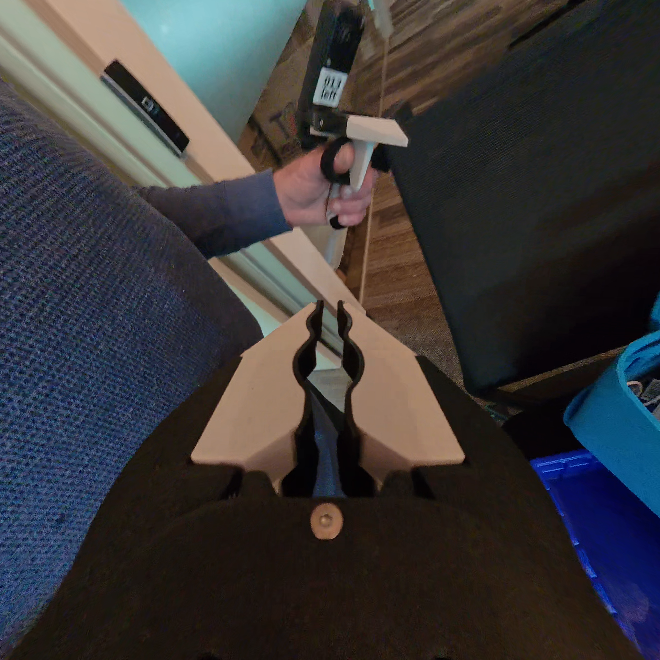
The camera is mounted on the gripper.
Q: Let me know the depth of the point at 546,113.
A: approximately 258mm
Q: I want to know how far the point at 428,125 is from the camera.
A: approximately 263mm
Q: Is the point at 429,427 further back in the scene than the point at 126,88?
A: no
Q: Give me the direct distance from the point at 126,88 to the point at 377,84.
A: approximately 3094mm
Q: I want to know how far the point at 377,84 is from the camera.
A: approximately 2717mm
